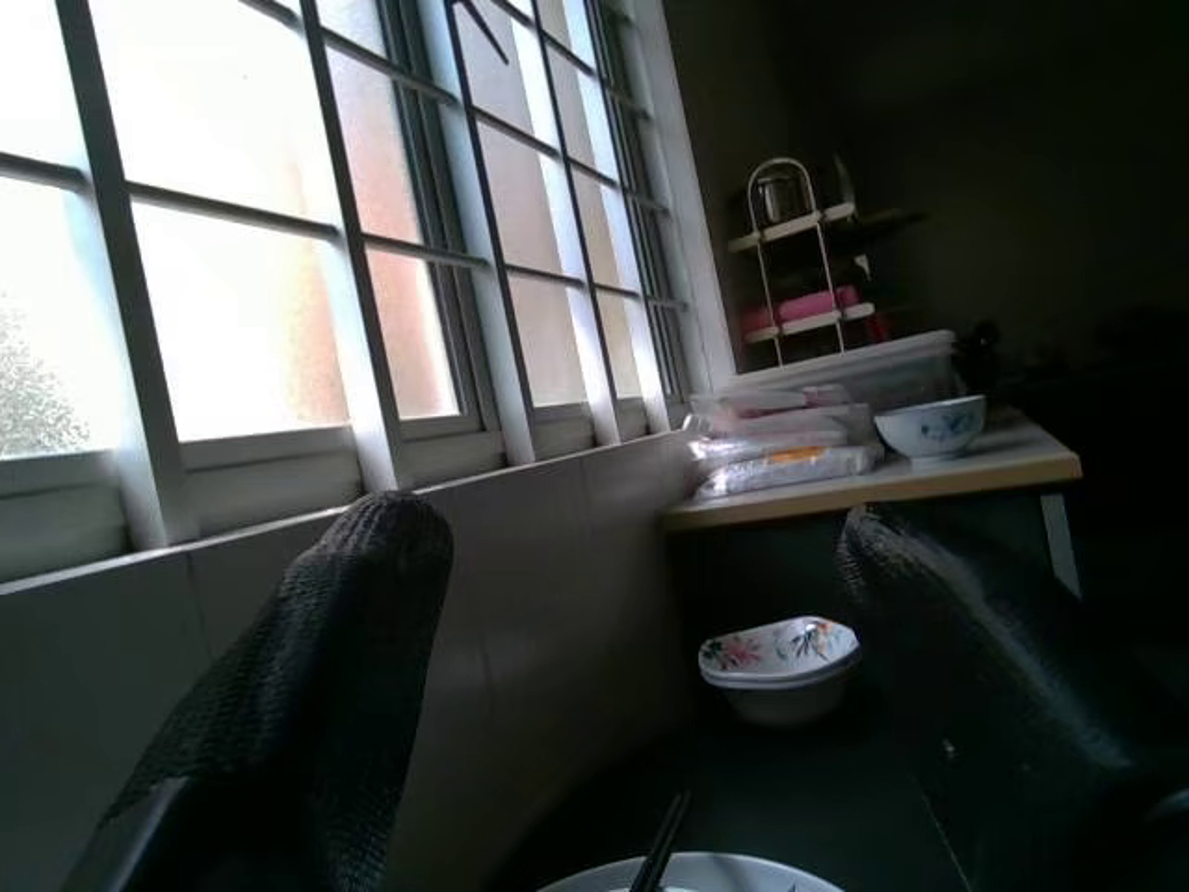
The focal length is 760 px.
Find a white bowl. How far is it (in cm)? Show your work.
Location: (931, 432)
Opposite edges: (886, 439), (983, 423)
Size in pixels = sqrt((983 - 886)^2 + (439 - 423)^2) = 98 px
Real size: about 10.1 cm
Depth = focal length * real size / size in pixels = 760 * 10.1 / 98 = 78.3 cm
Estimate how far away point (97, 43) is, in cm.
42.1
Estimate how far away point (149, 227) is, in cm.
45.3
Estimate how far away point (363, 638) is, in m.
0.07
